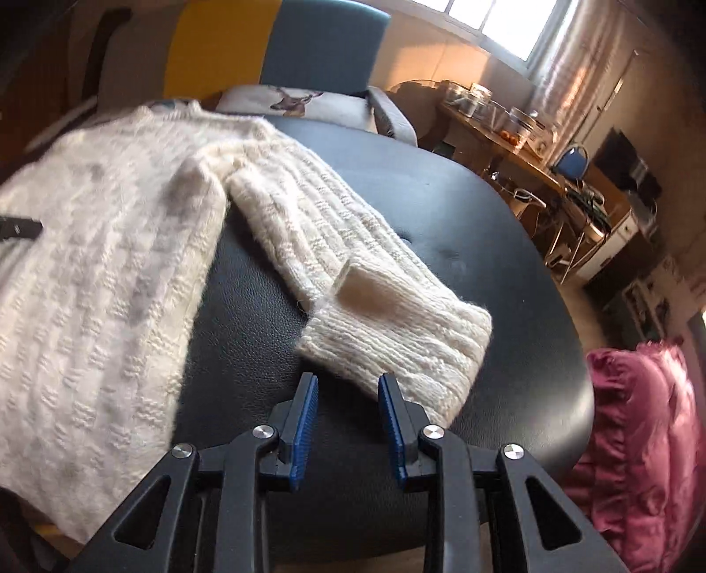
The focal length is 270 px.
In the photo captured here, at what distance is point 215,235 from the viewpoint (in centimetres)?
17.7

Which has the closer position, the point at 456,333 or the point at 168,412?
the point at 168,412

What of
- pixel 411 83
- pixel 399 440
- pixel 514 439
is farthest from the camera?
pixel 411 83

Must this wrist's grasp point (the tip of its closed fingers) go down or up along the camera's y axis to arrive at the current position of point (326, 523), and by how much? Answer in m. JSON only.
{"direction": "down", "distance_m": 0.075}

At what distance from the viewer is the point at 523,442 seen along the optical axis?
0.16m

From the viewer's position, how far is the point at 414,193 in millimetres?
308

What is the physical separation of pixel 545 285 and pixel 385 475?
0.32 meters

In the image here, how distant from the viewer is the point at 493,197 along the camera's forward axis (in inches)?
15.81

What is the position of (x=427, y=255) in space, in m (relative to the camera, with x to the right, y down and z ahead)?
(0.074, -0.048, 0.242)

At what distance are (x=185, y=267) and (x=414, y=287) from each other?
14.8 centimetres

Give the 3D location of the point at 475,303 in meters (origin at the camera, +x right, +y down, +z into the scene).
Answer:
(0.115, -0.004, 0.226)

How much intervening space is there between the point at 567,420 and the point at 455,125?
1.31m

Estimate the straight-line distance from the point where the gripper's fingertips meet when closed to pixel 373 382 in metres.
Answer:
0.01

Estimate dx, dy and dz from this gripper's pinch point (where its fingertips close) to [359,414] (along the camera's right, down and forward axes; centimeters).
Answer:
(0.5, 2.5, 1.7)

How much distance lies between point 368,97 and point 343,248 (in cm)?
82.6

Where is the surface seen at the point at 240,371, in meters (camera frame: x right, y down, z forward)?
(-0.061, 0.036, 0.142)

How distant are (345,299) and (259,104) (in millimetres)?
730

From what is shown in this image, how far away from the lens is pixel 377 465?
5.19 inches

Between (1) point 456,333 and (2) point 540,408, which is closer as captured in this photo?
(1) point 456,333

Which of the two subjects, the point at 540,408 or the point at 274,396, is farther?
the point at 540,408

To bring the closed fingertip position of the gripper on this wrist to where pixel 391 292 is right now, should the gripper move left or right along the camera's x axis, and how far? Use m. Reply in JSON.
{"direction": "right", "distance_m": 0.024}

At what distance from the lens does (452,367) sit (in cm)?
14.0

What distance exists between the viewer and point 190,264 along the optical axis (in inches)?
6.24

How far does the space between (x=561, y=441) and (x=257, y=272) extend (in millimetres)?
298

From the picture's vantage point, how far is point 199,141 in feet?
0.80

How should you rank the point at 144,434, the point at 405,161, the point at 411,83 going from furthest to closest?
1. the point at 411,83
2. the point at 405,161
3. the point at 144,434

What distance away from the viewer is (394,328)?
15.2cm
